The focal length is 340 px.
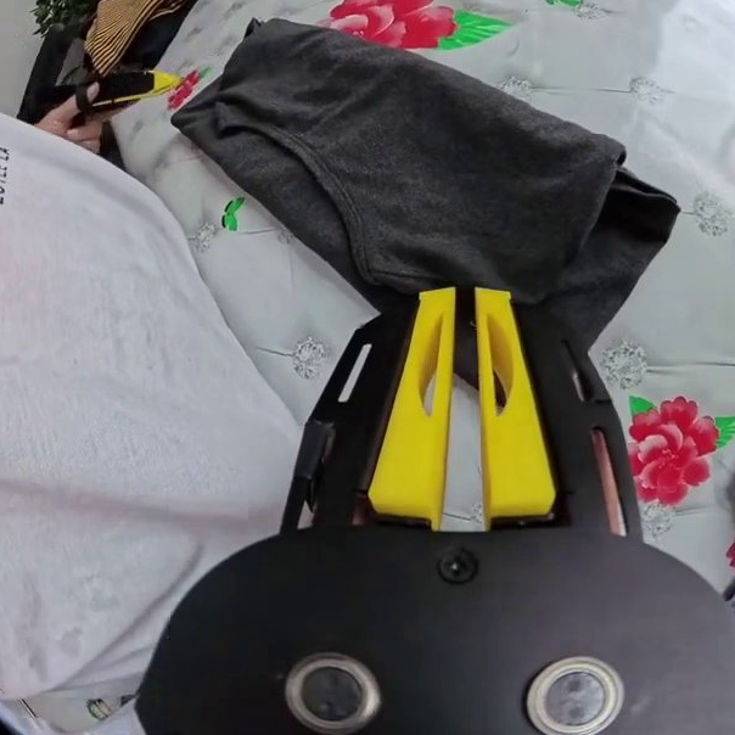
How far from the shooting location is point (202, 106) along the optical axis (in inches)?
13.42

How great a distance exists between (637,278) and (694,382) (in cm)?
8.9

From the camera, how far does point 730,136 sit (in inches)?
4.77

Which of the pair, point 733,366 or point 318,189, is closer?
point 733,366

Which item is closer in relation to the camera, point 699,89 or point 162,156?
point 699,89

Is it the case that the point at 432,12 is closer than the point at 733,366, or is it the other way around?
the point at 733,366

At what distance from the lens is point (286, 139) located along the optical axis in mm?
270

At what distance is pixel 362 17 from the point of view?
0.853 ft

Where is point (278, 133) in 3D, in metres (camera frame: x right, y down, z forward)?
(-0.096, -0.215, 0.275)

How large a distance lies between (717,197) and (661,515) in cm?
24.5

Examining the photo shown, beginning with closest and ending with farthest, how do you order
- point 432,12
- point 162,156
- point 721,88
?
point 721,88 < point 432,12 < point 162,156

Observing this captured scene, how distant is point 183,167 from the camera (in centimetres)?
37.0

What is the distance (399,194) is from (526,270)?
0.356 ft

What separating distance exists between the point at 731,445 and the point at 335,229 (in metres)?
0.348

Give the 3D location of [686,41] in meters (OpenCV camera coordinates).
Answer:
(0.278, -0.289, 0.117)

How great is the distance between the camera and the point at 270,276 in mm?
299

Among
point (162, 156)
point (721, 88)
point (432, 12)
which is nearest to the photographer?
point (721, 88)

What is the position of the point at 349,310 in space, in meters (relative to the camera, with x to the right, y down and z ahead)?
(-0.014, -0.043, 0.265)

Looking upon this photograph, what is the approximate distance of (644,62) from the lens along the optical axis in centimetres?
14.3

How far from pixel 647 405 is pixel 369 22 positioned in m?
0.464

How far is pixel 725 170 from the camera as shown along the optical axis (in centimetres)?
13.1

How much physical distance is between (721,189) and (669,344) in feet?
0.438

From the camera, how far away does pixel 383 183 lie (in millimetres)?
232
